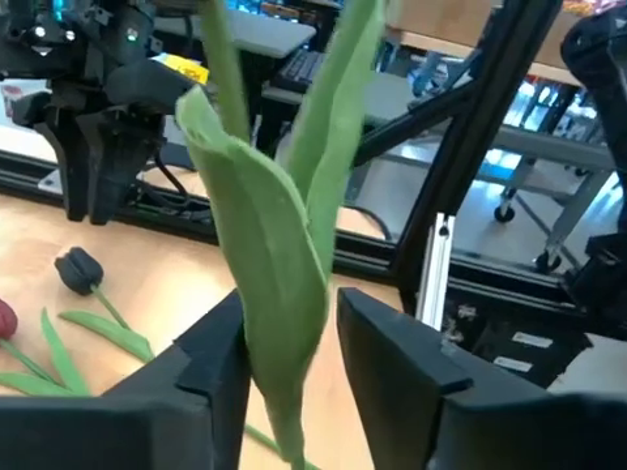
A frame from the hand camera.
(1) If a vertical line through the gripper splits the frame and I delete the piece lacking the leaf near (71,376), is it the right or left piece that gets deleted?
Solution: right
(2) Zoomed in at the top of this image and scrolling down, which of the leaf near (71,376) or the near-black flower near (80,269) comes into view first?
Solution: the near-black flower
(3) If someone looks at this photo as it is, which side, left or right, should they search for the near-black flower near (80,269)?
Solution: left
